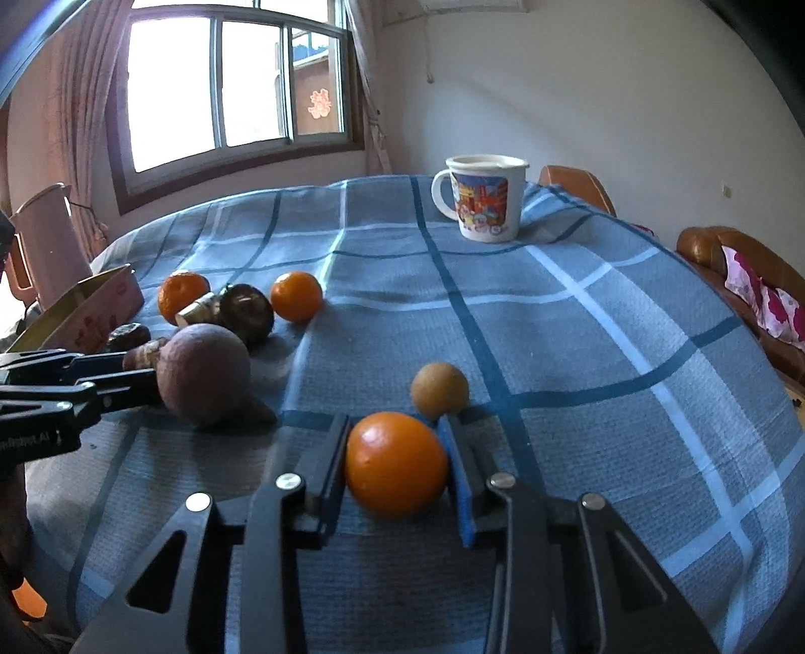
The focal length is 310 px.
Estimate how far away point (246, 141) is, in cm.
132.0
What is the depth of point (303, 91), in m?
1.506
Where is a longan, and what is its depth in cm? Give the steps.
Location: (439, 390)
Opposite edges: (411, 399), (467, 379)
Span in the image = √((467 − 411)² + (399 − 379)²) = 59 px
Physical span ≈ 2.6 cm
Depth = focal length × physical span ÷ span in the image = 310 × 2.6 ÷ 59 = 13.7 cm
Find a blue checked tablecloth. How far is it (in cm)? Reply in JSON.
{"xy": [578, 352], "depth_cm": 16.5}
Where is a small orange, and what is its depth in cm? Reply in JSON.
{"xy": [396, 464], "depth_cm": 8.4}
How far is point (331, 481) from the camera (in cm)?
7.8
